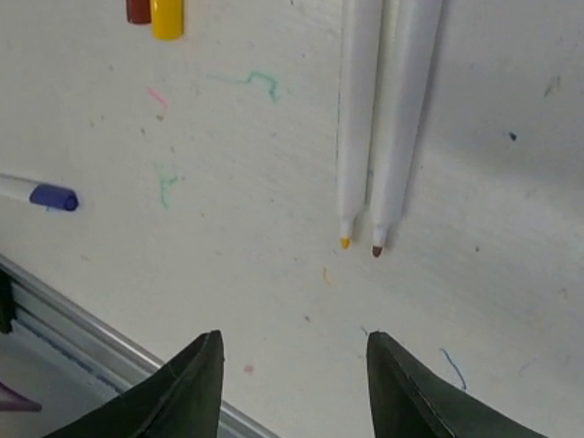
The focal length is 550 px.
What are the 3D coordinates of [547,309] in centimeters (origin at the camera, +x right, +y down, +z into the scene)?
(9.9, 3.5, 20.9)

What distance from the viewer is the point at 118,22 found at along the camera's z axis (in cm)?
24.7

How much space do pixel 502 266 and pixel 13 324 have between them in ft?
1.36

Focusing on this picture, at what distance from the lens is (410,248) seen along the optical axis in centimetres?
22.7

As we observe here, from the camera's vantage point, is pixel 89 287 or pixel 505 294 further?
pixel 89 287

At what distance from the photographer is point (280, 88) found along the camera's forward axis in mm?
221

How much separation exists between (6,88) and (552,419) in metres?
0.33

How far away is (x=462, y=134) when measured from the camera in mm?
192

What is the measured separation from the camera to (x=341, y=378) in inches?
11.49

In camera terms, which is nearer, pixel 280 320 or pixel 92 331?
pixel 280 320

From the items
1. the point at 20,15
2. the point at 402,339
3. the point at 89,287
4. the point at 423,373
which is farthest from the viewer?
the point at 89,287

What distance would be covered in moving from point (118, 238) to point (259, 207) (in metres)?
0.12

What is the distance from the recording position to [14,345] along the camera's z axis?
1.624 feet

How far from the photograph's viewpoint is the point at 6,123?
1.095ft

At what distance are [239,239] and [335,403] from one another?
0.360 ft

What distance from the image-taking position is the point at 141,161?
287mm

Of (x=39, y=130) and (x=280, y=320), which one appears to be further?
(x=39, y=130)

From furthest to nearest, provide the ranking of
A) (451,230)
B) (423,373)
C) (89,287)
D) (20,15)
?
(89,287) → (20,15) → (451,230) → (423,373)

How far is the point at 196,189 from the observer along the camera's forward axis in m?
0.28

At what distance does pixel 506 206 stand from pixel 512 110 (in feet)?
0.12

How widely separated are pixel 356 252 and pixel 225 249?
7.7cm

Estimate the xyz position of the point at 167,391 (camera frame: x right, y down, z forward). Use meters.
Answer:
(-0.024, 0.033, 0.103)

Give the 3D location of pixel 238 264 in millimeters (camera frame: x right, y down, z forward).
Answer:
(-28, 24, 288)
